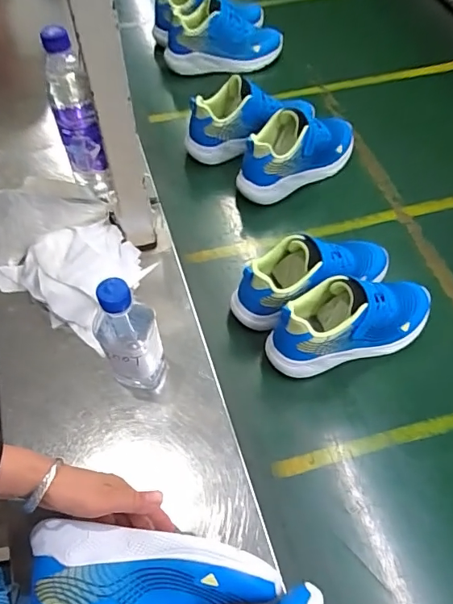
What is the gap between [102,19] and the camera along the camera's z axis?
18.11 inches

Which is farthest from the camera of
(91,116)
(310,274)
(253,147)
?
(253,147)

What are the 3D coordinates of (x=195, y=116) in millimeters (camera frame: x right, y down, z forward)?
(-53, -279, 791)

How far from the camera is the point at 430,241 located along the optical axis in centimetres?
72.6

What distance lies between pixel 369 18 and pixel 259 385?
1.017 meters

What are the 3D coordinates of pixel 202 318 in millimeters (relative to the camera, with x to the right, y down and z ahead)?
(-37, 35, 653)

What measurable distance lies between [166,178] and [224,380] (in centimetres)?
40.7

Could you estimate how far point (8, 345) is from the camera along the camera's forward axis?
1.972 ft

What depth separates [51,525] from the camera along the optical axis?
0.378m

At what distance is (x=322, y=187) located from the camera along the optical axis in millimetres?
830

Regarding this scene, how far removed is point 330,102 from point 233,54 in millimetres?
209

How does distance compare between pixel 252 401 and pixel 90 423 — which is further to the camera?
pixel 252 401

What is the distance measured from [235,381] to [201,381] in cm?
7.6

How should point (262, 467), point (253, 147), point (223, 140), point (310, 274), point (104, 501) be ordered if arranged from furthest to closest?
point (223, 140), point (253, 147), point (310, 274), point (262, 467), point (104, 501)

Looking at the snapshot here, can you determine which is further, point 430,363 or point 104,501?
point 430,363

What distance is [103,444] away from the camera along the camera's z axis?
0.503m

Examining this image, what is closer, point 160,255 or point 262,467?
point 262,467

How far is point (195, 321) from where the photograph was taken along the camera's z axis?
604mm

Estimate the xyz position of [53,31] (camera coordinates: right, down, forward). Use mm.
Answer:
(-197, -288, 566)

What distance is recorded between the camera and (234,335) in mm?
639

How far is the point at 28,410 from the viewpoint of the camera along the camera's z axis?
0.542 metres

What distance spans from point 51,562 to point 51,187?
1.713ft

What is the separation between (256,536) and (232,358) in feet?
0.830
